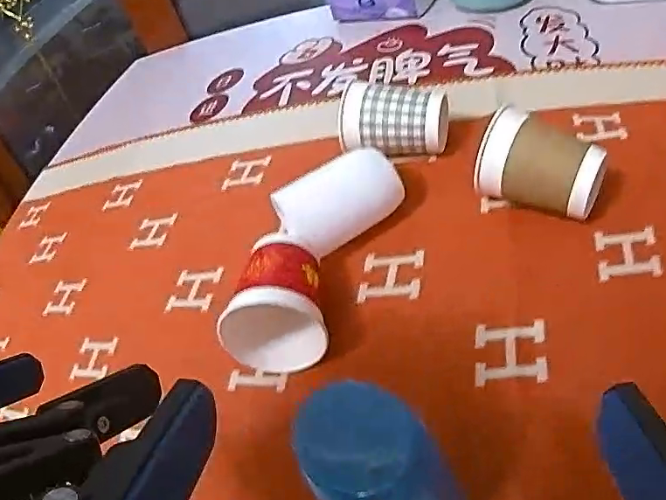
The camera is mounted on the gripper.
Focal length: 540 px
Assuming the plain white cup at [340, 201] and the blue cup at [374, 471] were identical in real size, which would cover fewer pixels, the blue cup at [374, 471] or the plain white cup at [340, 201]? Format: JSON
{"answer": "the plain white cup"}

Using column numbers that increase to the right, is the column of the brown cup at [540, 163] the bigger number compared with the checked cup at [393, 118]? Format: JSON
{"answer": "yes"}

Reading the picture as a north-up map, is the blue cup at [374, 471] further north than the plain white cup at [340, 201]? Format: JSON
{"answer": "no"}

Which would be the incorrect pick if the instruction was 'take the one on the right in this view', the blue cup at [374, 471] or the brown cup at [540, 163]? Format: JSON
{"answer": "the blue cup"}

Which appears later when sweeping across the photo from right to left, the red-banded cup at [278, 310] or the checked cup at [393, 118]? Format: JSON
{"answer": "the red-banded cup"}

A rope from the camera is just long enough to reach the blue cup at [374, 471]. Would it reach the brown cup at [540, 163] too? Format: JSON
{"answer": "no"}

